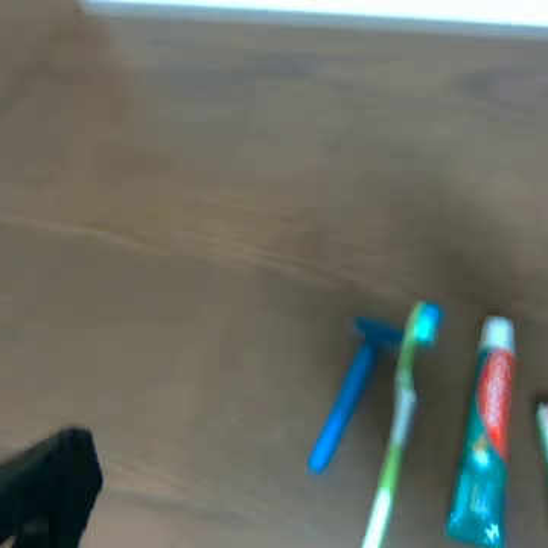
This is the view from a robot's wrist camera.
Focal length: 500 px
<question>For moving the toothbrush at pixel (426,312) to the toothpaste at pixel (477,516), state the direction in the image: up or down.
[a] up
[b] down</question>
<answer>b</answer>
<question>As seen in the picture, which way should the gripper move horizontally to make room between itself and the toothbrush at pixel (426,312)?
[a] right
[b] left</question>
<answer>b</answer>
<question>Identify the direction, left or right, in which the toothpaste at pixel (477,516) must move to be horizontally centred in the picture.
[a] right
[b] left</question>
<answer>b</answer>
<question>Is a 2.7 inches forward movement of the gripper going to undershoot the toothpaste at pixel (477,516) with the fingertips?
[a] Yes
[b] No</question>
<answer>a</answer>
